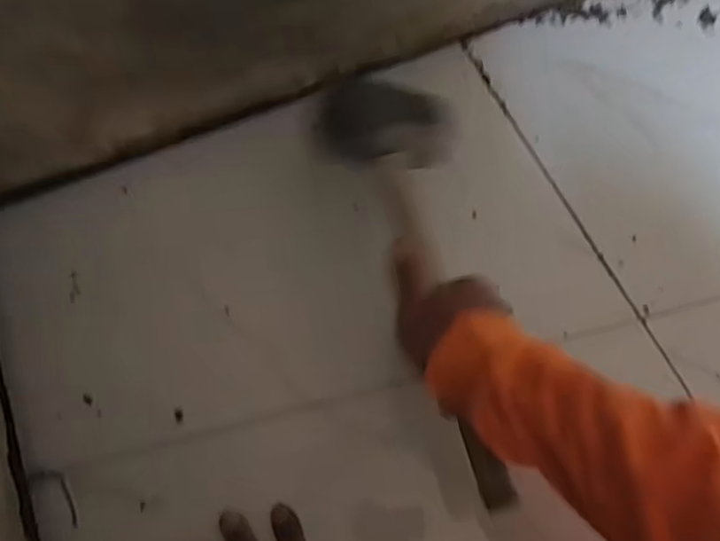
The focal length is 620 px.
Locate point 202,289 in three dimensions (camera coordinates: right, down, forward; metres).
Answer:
(-0.129, 0.016, 0.509)

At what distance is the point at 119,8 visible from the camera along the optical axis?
422 mm

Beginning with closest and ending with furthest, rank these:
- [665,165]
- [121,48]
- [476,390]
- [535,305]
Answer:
[476,390] → [121,48] → [535,305] → [665,165]

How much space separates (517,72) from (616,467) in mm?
439

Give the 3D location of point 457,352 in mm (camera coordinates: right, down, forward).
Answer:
(54, 45, 344)

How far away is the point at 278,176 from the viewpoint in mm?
518

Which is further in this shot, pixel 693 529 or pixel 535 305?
pixel 535 305

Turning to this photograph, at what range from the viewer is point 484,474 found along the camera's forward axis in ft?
1.206

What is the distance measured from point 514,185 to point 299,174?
0.635 ft

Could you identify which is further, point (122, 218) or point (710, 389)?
point (122, 218)

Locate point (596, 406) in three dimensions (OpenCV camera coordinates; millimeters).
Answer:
(111, 64, 291)

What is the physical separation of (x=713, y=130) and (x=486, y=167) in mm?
219

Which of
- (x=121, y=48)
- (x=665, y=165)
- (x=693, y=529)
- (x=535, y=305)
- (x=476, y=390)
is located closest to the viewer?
(x=693, y=529)

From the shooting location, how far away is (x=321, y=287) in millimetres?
518

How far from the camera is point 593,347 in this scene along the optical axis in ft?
1.635

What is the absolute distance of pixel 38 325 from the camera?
514 mm

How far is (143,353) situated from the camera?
0.497 m

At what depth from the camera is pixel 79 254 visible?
53.5 cm

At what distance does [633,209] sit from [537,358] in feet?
0.942

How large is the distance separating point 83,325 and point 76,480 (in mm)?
121

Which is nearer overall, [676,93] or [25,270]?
[25,270]

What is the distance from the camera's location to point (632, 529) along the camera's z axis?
264 mm

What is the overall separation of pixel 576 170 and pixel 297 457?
349 mm
